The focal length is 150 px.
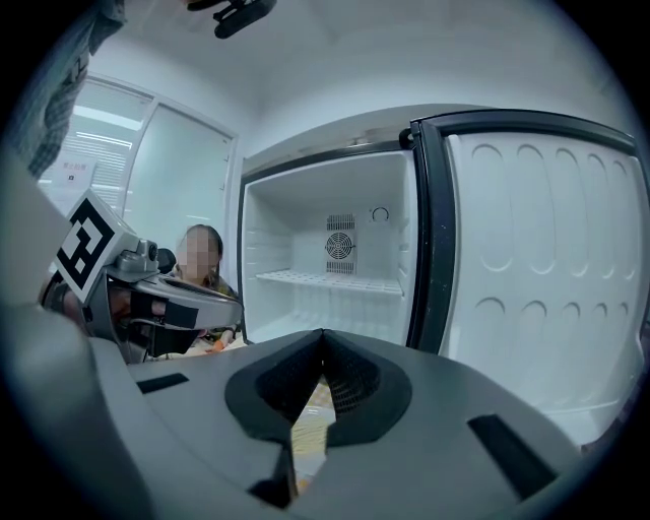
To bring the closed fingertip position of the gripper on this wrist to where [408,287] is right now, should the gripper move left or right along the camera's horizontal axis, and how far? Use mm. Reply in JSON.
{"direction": "right", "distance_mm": 137}

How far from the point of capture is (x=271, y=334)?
0.388 metres

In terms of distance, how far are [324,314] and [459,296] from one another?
0.417m

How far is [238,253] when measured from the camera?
14.41 inches

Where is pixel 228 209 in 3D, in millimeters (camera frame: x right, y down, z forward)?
(-1026, -503, 1439)

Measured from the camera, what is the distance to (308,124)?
1185mm

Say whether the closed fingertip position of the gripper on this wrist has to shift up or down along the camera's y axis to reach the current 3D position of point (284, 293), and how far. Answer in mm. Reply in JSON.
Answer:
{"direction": "down", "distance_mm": 69}

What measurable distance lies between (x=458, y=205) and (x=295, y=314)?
0.536 m

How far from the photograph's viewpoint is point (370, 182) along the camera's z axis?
1.009 feet

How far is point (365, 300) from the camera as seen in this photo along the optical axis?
44.6 centimetres

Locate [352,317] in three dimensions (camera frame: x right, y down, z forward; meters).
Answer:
(0.090, 0.190, 0.460)

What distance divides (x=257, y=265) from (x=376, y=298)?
0.352 meters

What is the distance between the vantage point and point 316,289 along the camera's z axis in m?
0.510

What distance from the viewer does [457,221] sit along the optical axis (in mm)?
138

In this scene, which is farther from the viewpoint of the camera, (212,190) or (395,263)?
(212,190)

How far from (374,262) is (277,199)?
0.335 metres

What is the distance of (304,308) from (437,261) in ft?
1.523

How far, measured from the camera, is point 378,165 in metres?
0.244

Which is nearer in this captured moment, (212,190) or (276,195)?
(276,195)

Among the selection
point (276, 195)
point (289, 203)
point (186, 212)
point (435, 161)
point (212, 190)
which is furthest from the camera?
point (212, 190)

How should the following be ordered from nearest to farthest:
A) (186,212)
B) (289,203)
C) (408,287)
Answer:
(408,287)
(289,203)
(186,212)

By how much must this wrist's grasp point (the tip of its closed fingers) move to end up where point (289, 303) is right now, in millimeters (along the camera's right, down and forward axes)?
(-116, 112, 421)

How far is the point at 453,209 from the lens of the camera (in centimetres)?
13.9

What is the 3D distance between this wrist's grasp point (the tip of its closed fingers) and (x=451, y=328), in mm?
163

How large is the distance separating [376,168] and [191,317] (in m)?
0.336

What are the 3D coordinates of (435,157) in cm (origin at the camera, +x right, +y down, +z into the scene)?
(13.5, -12.1, 14.4)

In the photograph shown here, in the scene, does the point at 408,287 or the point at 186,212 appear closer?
the point at 408,287
